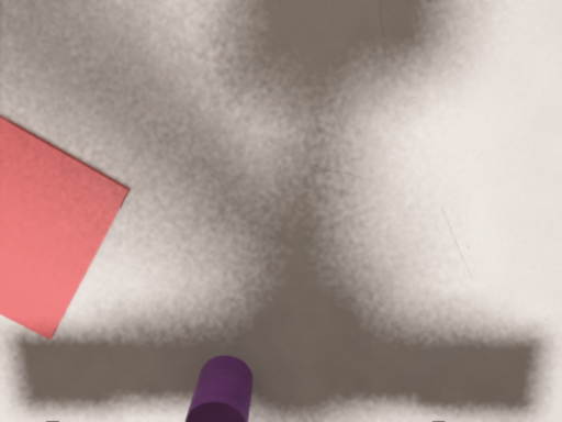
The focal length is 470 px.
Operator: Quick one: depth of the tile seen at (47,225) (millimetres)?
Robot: The tile seen at (47,225) sits about 131 mm away.
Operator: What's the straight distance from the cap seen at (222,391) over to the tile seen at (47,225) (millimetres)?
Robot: Around 66 mm, point to point.
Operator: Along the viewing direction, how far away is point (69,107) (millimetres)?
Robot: The depth is 124 mm.
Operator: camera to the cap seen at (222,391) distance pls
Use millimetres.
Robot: It's roughly 126 mm from the lens.
